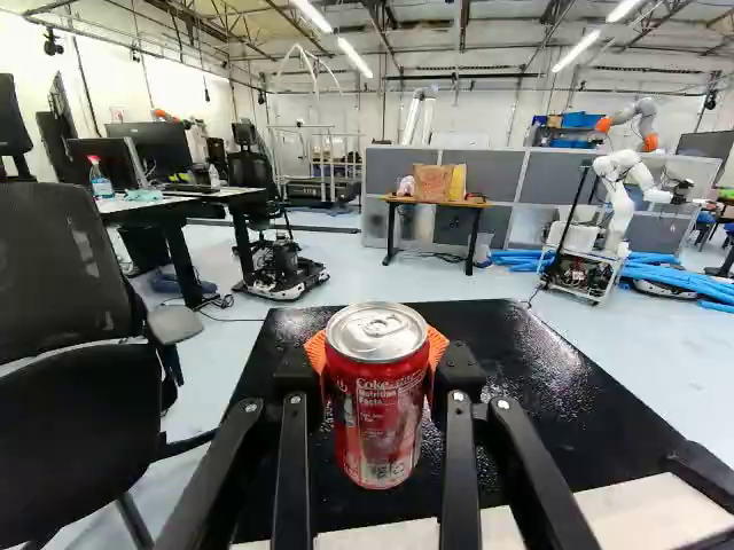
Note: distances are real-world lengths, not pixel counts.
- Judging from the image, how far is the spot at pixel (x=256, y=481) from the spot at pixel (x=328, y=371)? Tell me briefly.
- Best guess: 0.15 m.
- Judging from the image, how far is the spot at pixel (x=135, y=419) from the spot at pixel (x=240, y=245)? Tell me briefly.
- Best guess: 1.83 m.
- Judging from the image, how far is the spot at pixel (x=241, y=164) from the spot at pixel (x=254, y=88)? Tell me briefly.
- Best guess: 6.16 m.
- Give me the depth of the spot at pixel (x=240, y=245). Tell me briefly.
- Somewhere near 2.25 m.
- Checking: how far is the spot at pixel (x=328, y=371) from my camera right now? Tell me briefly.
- About 0.15 m.
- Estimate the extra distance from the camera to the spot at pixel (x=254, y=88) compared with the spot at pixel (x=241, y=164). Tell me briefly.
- The spot at pixel (x=254, y=88) is 4.41 m farther back.
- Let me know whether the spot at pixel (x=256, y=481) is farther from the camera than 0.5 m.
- No.
